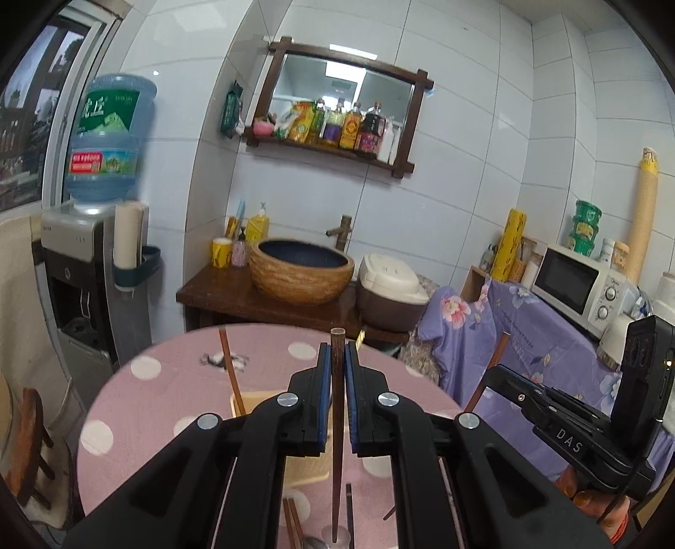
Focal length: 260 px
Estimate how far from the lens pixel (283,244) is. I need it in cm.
103.6 centimetres

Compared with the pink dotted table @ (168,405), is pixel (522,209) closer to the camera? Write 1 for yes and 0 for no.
0

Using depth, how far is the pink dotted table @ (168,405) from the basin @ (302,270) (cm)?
52.4 centimetres

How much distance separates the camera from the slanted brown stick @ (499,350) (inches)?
6.7 inches

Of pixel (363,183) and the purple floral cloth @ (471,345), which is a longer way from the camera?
pixel (363,183)

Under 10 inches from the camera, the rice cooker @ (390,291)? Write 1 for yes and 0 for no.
0

